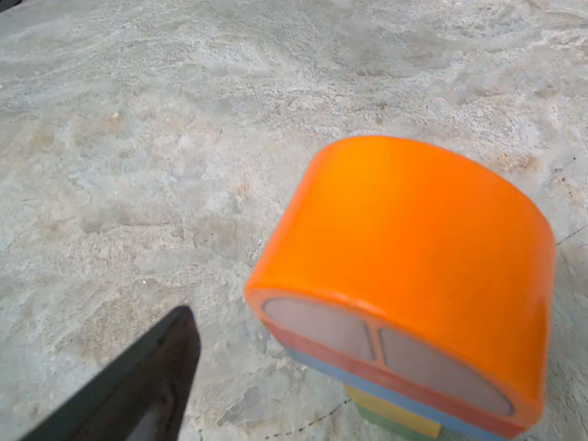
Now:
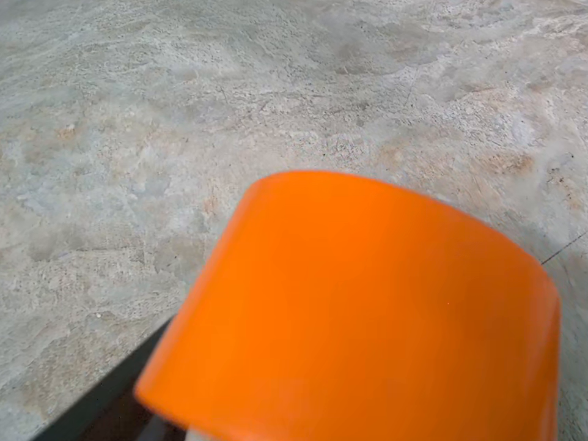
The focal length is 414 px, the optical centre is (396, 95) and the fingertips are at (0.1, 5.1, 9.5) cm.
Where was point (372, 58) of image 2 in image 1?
[391, 62]
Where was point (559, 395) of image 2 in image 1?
[553, 365]
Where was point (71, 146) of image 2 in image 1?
[116, 132]
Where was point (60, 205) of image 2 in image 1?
[108, 185]
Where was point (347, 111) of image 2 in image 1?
[367, 110]
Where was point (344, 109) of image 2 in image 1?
[364, 108]
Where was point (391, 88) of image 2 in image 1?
[408, 91]
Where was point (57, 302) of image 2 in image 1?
[107, 269]
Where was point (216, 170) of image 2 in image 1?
[247, 158]
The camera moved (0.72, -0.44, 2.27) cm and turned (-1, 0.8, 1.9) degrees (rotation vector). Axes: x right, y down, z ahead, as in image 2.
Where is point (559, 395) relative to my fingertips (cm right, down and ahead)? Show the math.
In image 1: (553, 365)
Lens distortion: small
Without the rotation = (553, 365) rotated by (1, -0.8, -1.9) degrees = (553, 348)
Disparity in y = 348 - 395 = -47 px
Pixels from centre = 348 - 95 = 253 px
Depth = (focal length × move down - pixels from centre × move ahead) / disparity = (414 × (-0.44) - 253 × 2.27) / (-47) = (-182.16 - 574.31) / (-47) = -756.47 / (-47) = 16.1 cm
Right of the camera ≈ 6.3 cm
Down from the camera ≈ 10.9 cm
From the fingertips = (right, down, depth) - fingertips = (6.3, 10.9, 16.1) - (0.1, 5.1, 9.5) = (6.2, 5.8, 6.6) cm
Is that point where the fingertips would close? no
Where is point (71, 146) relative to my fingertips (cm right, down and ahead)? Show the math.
In image 1: (116, 132)
Lens distortion: small
Without the rotation = (116, 132) rotated by (1, -0.8, -1.9) degrees = (109, 134)
Disparity in x = 109 - 71 = 38 px
Pixels from centre = 109 - 396 = -287 px
Depth = (focal length × move right - pixels from centre × move ahead) / disparity = (414 × 0.72 - (-287) × 2.27) / 38 = (298.08 - (-651.49)) / 38 = 949.57 / 38 = 25.0 cm
Right of the camera ≈ -19.7 cm
Down from the camera ≈ 2.9 cm
From the fingertips = (right, down, depth) - fingertips = (-19.7, 2.9, 25.0) - (0.1, 5.1, 9.5) = (-19.8, -2.2, 15.5) cm
Is that point where the fingertips would close? no
